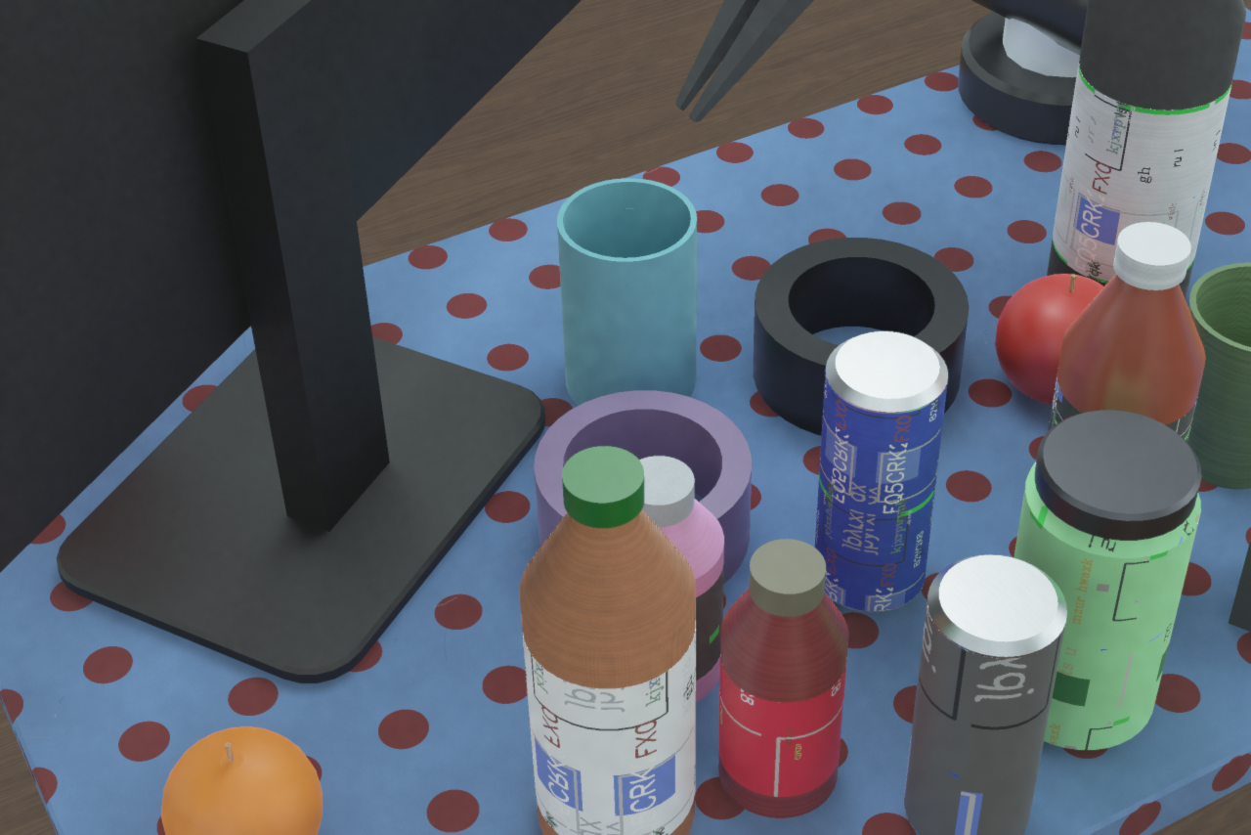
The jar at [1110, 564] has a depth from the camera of 79.2 cm.
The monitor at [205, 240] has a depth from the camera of 85.1 cm.
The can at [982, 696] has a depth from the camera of 76.3 cm.
